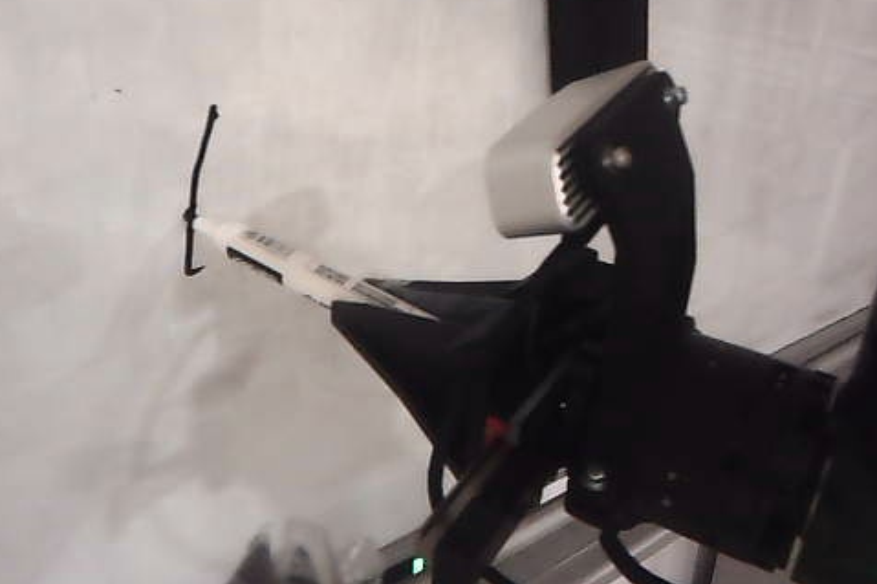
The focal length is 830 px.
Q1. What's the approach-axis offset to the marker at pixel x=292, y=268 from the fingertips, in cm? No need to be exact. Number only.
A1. 20

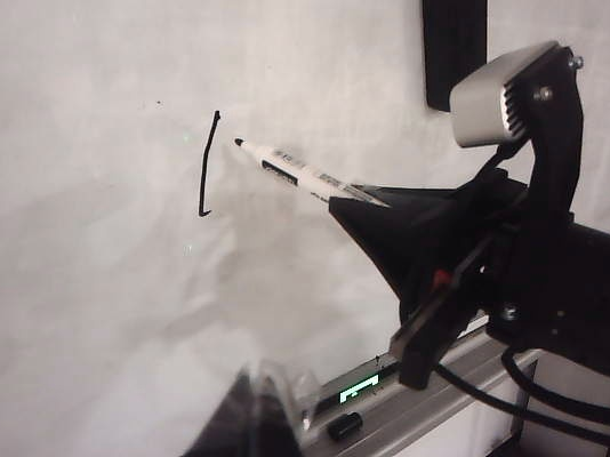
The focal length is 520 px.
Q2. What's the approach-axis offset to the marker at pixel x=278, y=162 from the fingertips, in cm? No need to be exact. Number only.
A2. 22

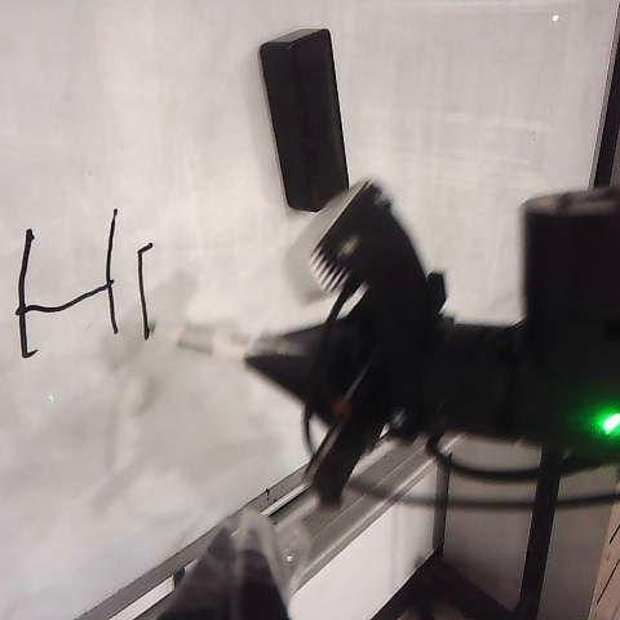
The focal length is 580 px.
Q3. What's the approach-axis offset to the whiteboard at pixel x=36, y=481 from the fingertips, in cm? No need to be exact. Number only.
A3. 20

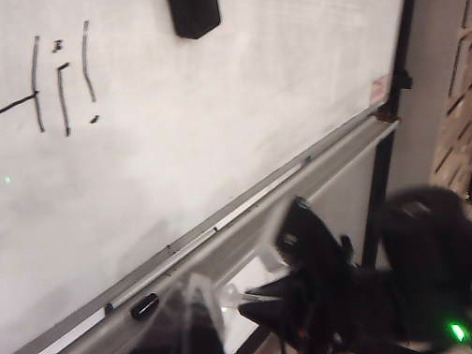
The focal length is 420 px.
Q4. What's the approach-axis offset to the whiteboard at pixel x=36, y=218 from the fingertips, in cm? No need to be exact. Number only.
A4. 23

